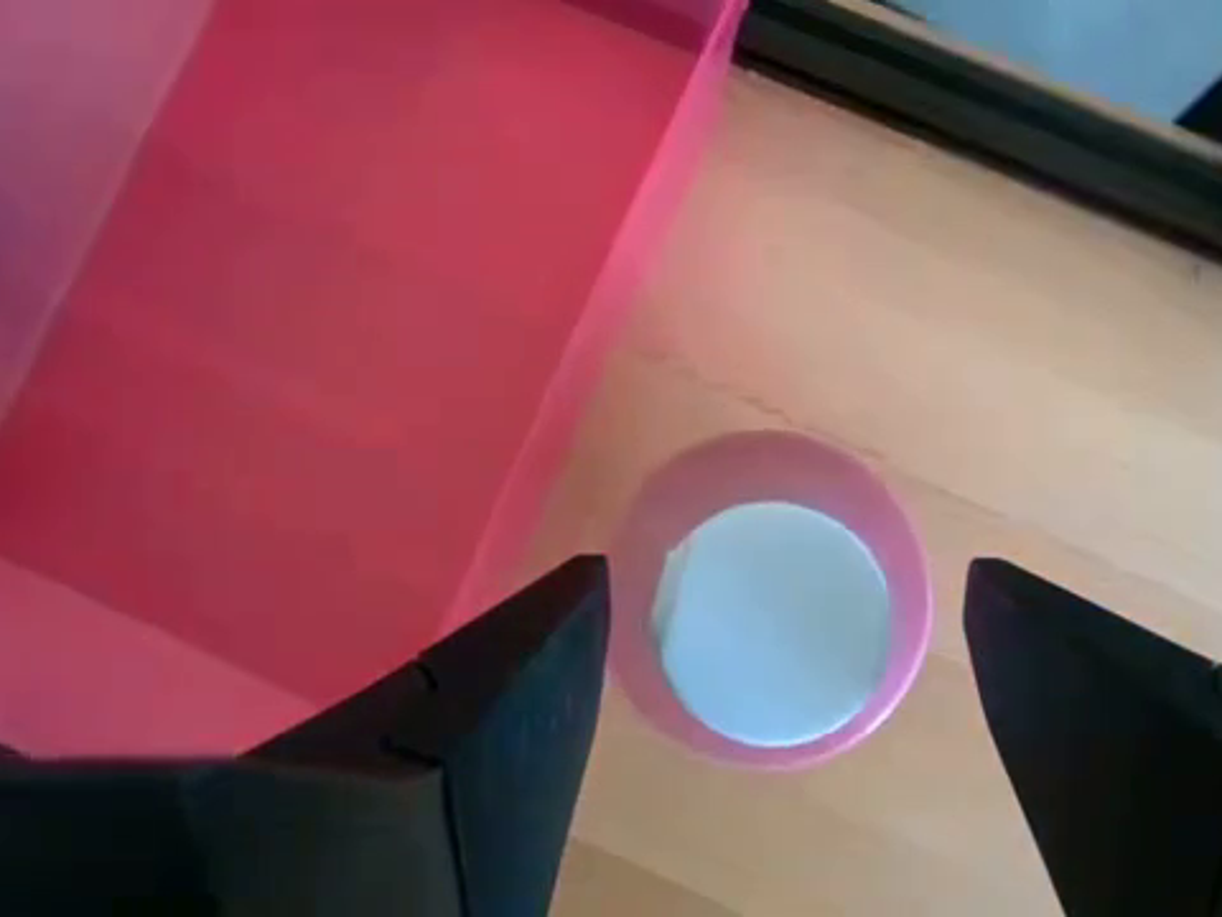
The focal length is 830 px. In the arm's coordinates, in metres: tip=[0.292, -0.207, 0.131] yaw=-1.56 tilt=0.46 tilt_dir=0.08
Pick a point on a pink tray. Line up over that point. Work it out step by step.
Pink tray: pixel (283, 212)
Where the gripper would land: (770, 559)
Offset right in the image ≈ -0.156 m
Offset up in the image ≈ 0.110 m
Image right, in the arm's axes = (cos(yaw), sin(yaw)) = (cos(-1.56), sin(-1.56)) = (0.011, -1.000)
Image up, in the arm's axes = (-sin(yaw), cos(yaw)) = (1.000, 0.011)
Move = offset right · image right + offset up · image up = -0.156 · (0.011, -1.000) + 0.110 · (1.000, 0.011) = (0.108, 0.157) m
Target = tip + move = (0.292, -0.207) + (0.108, 0.157) = (0.400, -0.050) m
Length of the move = √(0.108² + 0.157²) = 0.191 m
Lined up already (within 0.02 m)? 0.191 ≥ 0.02, so no
